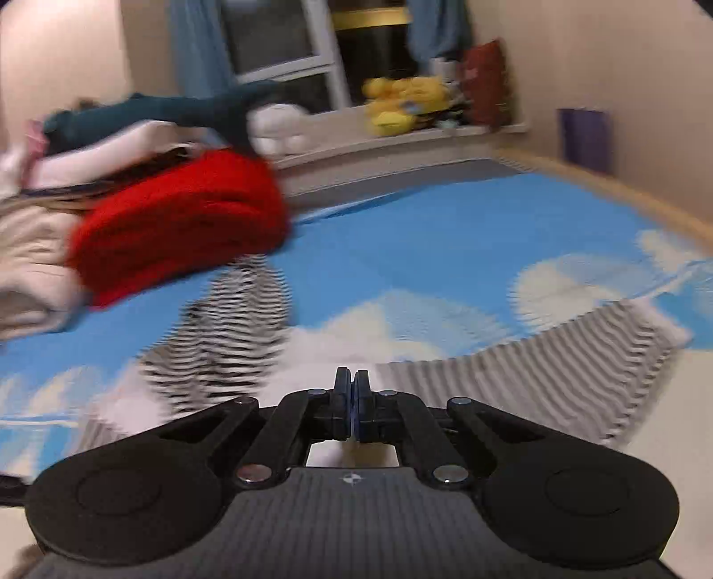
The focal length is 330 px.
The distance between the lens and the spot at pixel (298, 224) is 0.858 m.
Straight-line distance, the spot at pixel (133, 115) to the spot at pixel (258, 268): 0.632 m.
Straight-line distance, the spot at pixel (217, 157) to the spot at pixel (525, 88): 1.119 m.
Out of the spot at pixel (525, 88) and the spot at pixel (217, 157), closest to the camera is the spot at pixel (217, 157).
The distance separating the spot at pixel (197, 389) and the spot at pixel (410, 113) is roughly 1.164 m.
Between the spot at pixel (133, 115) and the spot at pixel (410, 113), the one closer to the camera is the spot at pixel (133, 115).
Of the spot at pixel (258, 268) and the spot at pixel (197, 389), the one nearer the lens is the spot at pixel (197, 389).
